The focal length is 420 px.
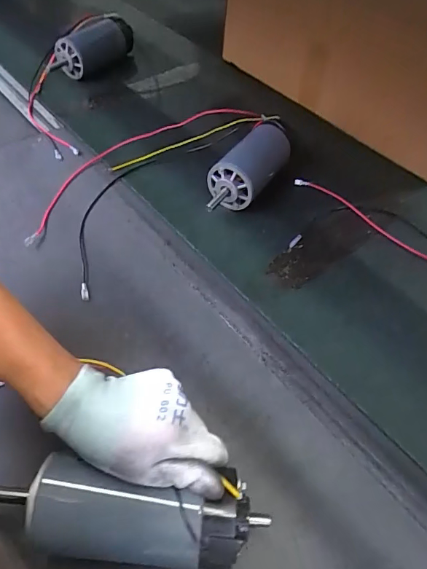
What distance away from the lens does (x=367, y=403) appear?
1.459 feet

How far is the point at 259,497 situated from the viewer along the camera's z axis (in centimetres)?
38.6

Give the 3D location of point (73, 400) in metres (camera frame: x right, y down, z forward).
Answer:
(-0.105, 0.087, 0.312)

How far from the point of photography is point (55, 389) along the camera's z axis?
31.3 centimetres

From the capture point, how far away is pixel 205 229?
60.7 cm

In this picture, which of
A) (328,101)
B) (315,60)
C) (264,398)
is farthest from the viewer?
(328,101)

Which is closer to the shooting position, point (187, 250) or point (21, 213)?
point (187, 250)

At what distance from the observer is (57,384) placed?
1.039ft

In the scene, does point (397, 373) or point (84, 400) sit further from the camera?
point (397, 373)

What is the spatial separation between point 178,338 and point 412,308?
0.966ft

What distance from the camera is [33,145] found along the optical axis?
720 mm

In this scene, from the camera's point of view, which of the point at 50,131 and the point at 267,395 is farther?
the point at 50,131

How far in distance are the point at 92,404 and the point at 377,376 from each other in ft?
1.029

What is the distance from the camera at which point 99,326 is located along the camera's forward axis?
494 mm

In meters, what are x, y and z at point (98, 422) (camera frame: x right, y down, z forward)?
(-0.083, 0.099, 0.301)

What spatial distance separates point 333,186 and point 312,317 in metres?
0.280

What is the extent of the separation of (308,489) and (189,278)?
280mm

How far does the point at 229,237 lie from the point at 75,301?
22.8 centimetres

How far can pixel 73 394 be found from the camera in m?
0.315

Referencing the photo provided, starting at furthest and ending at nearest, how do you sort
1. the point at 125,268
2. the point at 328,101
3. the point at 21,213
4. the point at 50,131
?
1. the point at 328,101
2. the point at 50,131
3. the point at 21,213
4. the point at 125,268

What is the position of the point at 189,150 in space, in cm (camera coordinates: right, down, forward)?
(-4.0, -22.7, 70.4)

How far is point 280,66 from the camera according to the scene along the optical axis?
3.221 ft

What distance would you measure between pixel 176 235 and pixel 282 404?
10.95 inches
